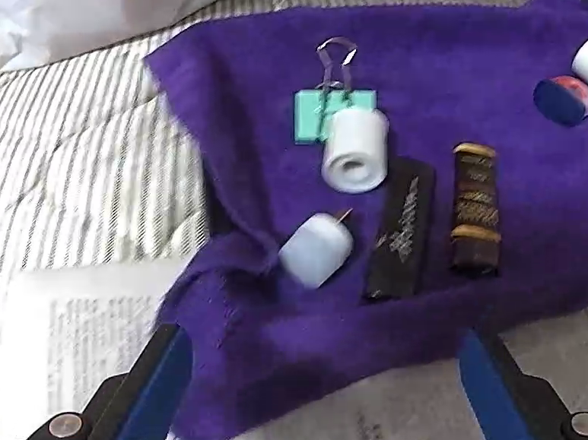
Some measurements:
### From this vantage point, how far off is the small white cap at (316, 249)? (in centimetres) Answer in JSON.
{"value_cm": 18.6}

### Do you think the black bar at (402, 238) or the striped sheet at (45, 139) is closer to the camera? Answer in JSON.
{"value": "black bar"}

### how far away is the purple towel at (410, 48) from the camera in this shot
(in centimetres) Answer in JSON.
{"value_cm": 29.9}

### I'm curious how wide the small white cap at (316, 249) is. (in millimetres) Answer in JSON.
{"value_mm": 30}

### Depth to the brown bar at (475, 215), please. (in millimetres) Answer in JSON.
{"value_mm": 211}

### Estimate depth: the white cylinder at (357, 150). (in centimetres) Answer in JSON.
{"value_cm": 21.0}

